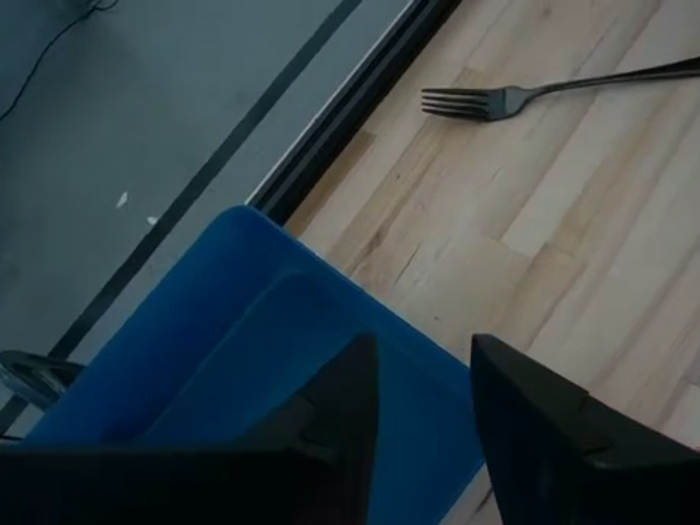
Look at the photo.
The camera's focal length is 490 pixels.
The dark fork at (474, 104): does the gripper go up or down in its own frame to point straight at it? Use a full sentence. For pointing at the dark fork at (474, 104), the required vertical shift in the gripper frame is up.
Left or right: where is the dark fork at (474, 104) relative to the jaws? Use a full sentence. To reach the dark fork at (474, 104), the hand has to go right.
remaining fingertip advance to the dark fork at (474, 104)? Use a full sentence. Only counting the approach direction, the dark fork at (474, 104) is forward of the fingertip plane by 24.4 centimetres.
